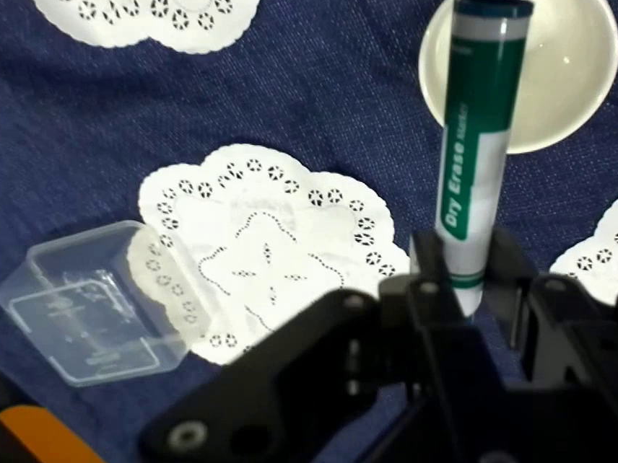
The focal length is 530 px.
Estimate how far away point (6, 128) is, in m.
0.42
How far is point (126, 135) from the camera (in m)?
0.41
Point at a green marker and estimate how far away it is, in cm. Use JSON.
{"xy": [481, 155], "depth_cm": 14.2}
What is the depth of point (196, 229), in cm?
44.9
